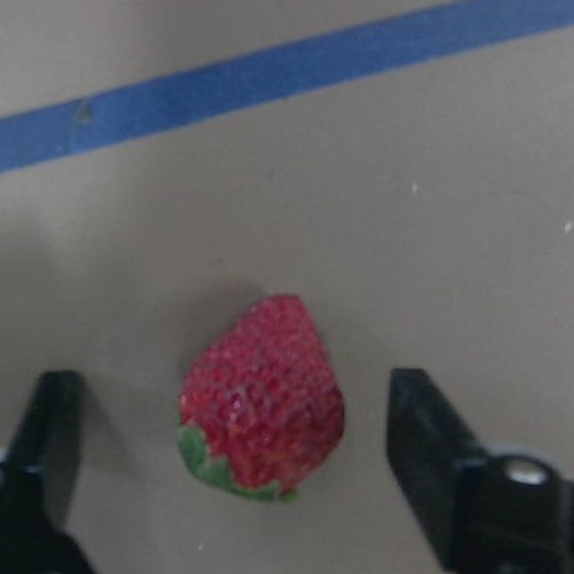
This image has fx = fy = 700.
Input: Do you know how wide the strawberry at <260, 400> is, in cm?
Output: 3.5 centimetres
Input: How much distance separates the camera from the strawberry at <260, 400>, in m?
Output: 0.129 metres
